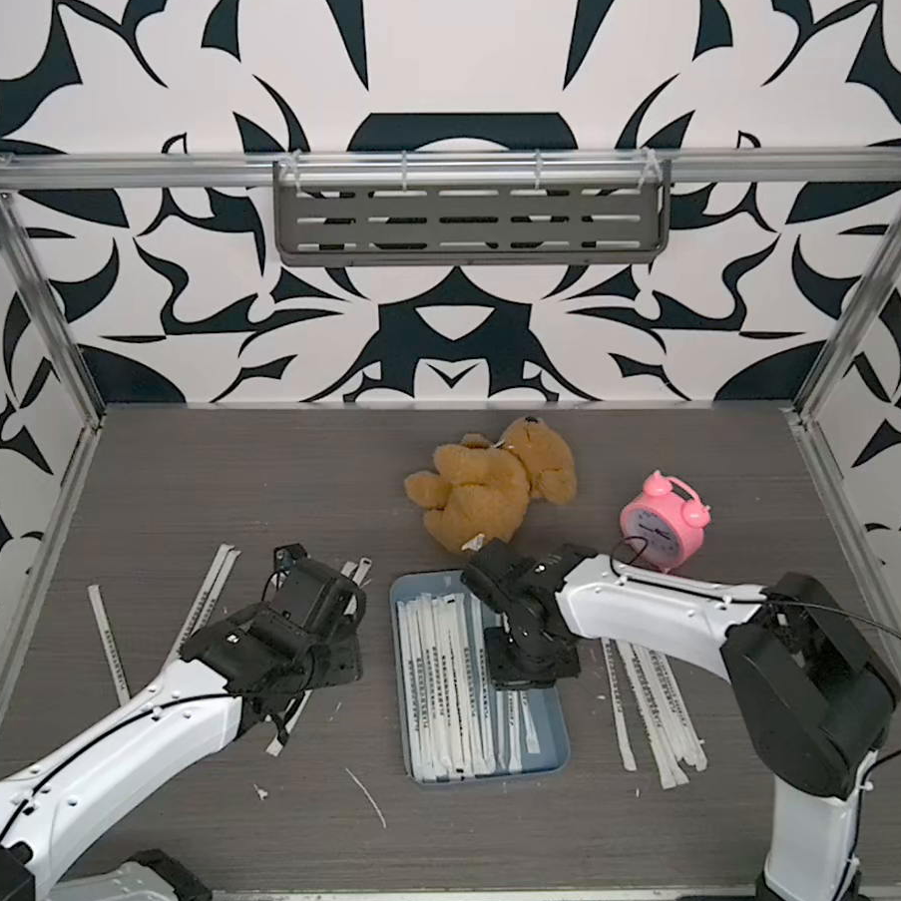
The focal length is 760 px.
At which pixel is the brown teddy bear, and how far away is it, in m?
(477, 495), 0.973 m
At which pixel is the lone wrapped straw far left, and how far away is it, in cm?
(97, 601), 99.9 cm
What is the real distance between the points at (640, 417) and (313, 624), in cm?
77.8
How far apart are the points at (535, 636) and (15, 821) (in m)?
0.44
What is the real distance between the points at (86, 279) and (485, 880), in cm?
95.0
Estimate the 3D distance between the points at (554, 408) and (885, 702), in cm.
80.8
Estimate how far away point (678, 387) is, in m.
1.26
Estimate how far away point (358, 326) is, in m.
1.16
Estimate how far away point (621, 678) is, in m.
0.94
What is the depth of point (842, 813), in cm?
55.9
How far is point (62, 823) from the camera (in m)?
0.44
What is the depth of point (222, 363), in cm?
120.8
